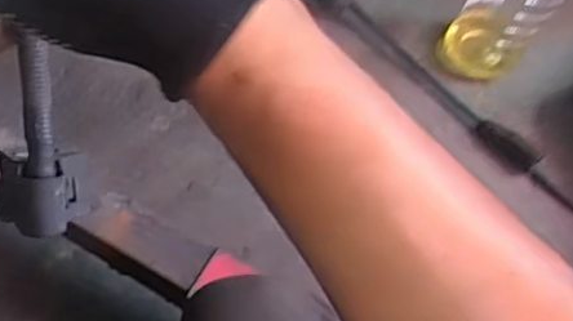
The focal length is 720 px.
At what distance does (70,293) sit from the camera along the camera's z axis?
2.794 feet

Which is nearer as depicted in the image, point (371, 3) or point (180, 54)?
point (180, 54)

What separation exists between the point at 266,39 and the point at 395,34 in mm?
980

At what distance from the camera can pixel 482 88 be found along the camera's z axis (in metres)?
1.146

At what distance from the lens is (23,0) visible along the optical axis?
0.197 metres

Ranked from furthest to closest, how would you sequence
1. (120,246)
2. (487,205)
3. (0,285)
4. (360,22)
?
(360,22), (0,285), (120,246), (487,205)

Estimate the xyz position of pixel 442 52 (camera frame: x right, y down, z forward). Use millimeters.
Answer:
(227, -161, 1167)

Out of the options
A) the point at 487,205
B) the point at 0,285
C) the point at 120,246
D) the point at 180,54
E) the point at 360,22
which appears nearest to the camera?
the point at 180,54

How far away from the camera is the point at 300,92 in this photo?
21.4 centimetres

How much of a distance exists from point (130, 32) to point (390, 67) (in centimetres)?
95.5

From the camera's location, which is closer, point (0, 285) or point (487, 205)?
point (487, 205)

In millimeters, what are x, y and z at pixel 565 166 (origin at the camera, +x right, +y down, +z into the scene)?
(397, 13, 1138)

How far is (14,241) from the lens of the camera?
0.856 m

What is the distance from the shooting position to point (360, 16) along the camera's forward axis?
1.154 m

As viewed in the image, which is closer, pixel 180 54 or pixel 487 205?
pixel 180 54

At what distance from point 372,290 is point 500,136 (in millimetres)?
877

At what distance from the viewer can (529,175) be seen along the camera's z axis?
106.1 centimetres

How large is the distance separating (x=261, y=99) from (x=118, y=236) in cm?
57.3

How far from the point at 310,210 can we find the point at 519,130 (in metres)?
0.932

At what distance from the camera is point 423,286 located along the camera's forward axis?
0.232 m

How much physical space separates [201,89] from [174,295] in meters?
0.557

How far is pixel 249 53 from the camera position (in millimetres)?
208

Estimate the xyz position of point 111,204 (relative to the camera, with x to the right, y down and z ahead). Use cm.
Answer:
(-18.9, 4.7, 76.0)
